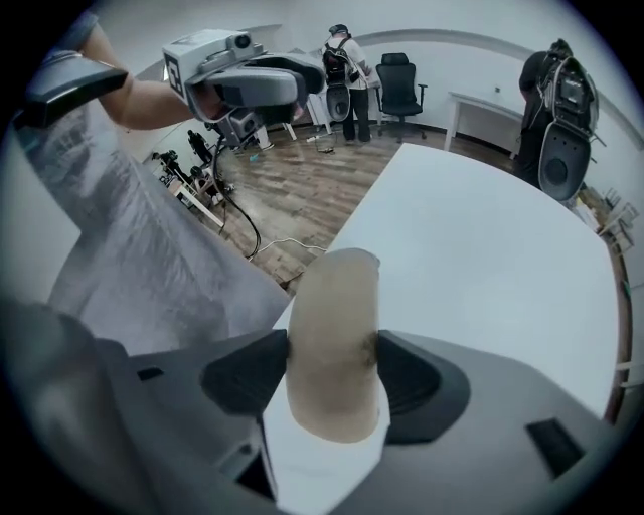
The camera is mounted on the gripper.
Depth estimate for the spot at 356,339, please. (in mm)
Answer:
It's 82 millimeters away.
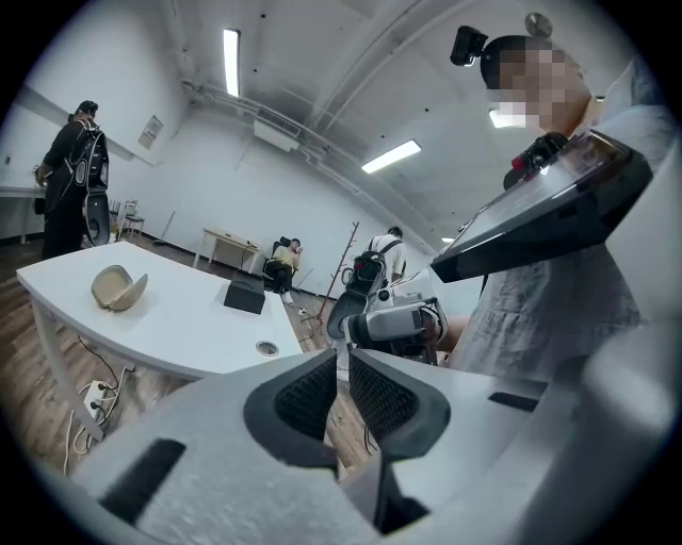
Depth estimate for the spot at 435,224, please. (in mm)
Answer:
It's 4649 millimeters away.
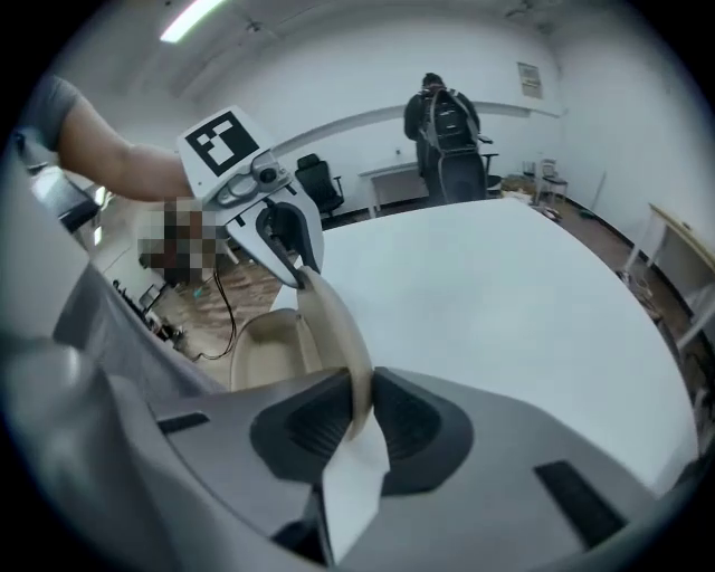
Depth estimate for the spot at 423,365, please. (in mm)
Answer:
It's 156 millimeters away.
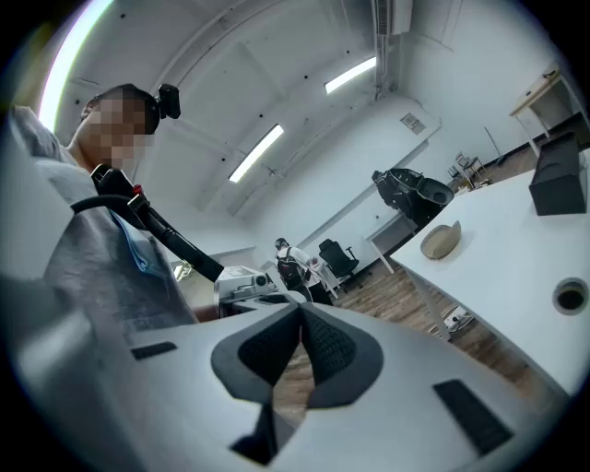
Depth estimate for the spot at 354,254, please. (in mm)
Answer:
It's 2952 millimeters away.
